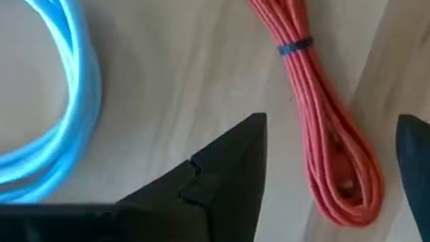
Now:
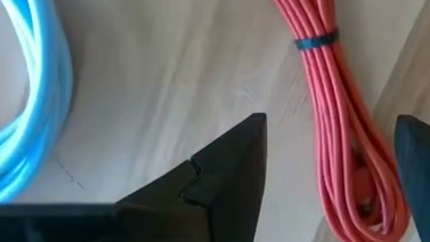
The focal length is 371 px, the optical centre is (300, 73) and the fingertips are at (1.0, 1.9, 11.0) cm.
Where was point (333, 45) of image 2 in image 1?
[308, 49]
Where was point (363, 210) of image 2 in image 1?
[345, 192]
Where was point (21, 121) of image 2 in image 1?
[62, 123]
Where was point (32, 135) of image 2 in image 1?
[71, 133]
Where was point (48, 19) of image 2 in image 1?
[83, 39]
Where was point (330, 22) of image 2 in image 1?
[304, 31]
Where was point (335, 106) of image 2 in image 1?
[313, 101]
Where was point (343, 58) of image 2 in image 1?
[318, 59]
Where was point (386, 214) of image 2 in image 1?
[365, 193]
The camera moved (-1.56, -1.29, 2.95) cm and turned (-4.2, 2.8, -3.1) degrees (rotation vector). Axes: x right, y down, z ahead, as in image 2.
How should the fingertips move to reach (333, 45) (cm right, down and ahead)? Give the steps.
Match in image 1: (308, 49)
Lens distortion: small
Corrected for the turn = (308, 49) rotated by (4.2, -2.8, 3.1) degrees = (292, 21)
Shift in x = 292 - 333 = -41 px
Pixels from centre = 292 - 300 = -8 px
Depth = (focal length × move right - pixels from centre × move ahead) / shift = (371 × (-1.56) - (-8) × 2.95) / (-41) = (-578.76 - (-23.6)) / (-41) = -555.16 / (-41) = 13.5 cm
Right of the camera = (x - centre x) × depth / focal length = (333 - 300) × 13.5 / 371 = 1.2 cm
Down from the camera = (y - centre y) × depth / focal length = (45 - 73) × 13.5 / 371 = -1.0 cm
From the fingertips = (right, down, depth) - fingertips = (1.2, -1.0, 13.5) - (1.0, 1.9, 11.0) = (0.2, -2.9, 2.5) cm
Would the fingertips close on that exact spot? no
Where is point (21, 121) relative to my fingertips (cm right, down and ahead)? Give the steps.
Match in image 1: (62, 123)
Lens distortion: small
Corrected for the turn = (62, 123) rotated by (4.2, -2.8, 3.1) degrees = (35, 83)
Shift in y = 83 - 121 = -38 px
Pixels from centre = 83 - 73 = 10 px
Depth = (focal length × move down - pixels from centre × move ahead) / shift = (371 × (-1.29) - 10 × 2.95) / (-38) = (-478.59 - 29.5) / (-38) = -508.09 / (-38) = 13.4 cm
Right of the camera = (x - centre x) × depth / focal length = (21 - 300) × 13.4 / 371 = -10.1 cm
Down from the camera = (y - centre y) × depth / focal length = (121 - 73) × 13.4 / 371 = 1.7 cm
From the fingertips = (right, down, depth) - fingertips = (-10.1, 1.7, 13.4) - (1.0, 1.9, 11.0) = (-11.1, -0.2, 2.4) cm
Would the fingertips close on that exact spot? no
